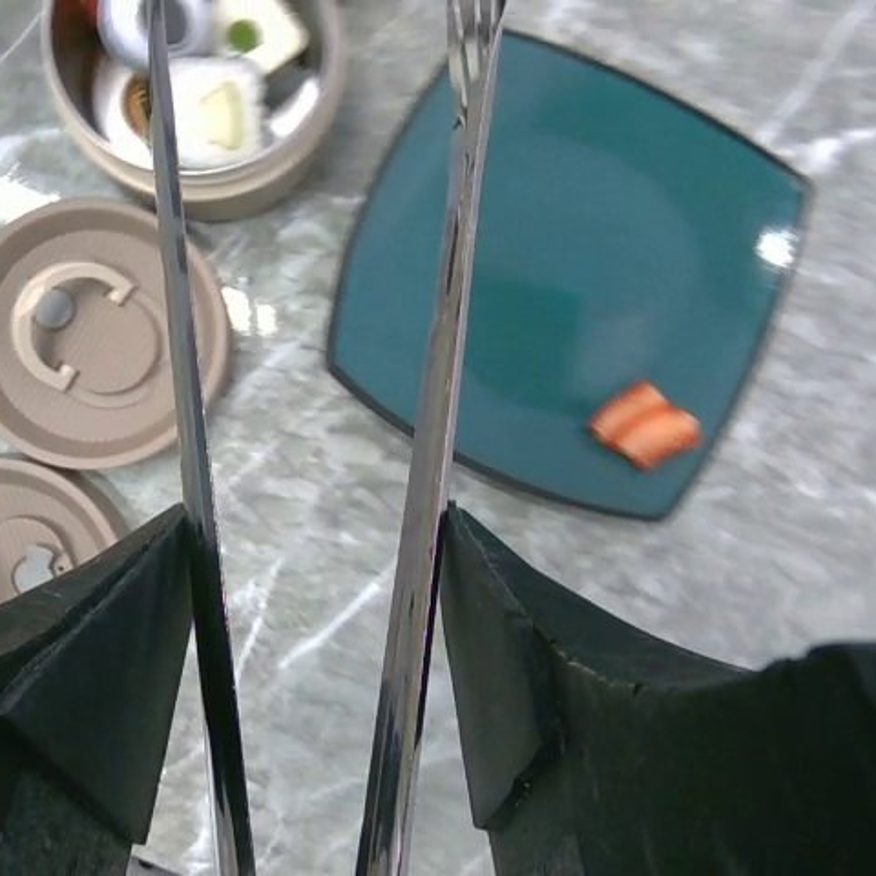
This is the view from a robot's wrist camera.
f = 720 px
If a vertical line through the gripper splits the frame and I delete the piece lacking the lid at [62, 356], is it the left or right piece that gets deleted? right
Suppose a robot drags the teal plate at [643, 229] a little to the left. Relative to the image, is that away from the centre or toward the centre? toward the centre
